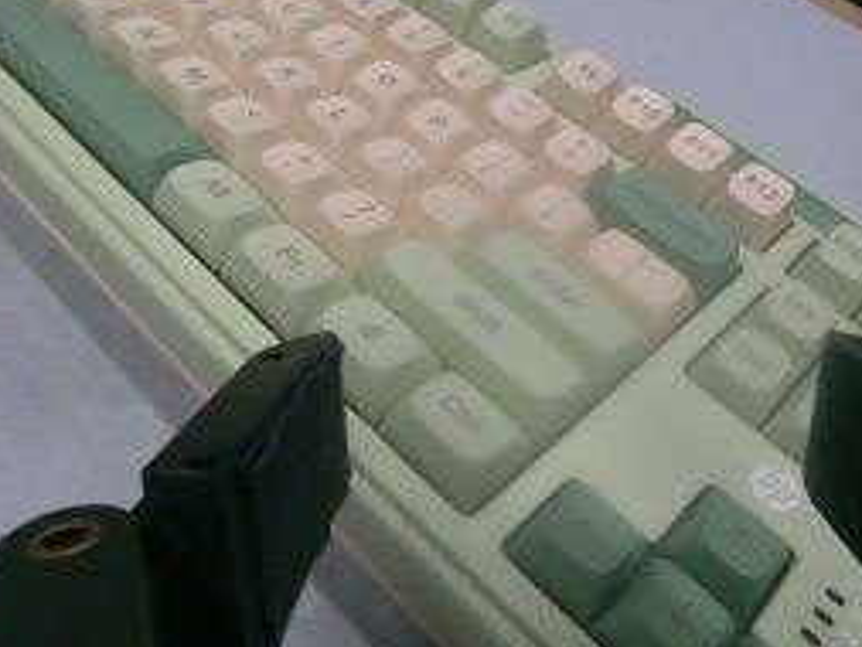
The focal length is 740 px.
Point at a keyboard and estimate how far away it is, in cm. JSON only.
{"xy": [308, 141], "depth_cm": 17.1}
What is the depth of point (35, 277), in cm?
15.9
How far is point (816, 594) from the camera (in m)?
0.130
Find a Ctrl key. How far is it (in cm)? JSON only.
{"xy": [448, 430], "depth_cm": 12.7}
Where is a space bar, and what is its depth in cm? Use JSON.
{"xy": [86, 93], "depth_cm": 15.9}
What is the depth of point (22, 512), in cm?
12.8
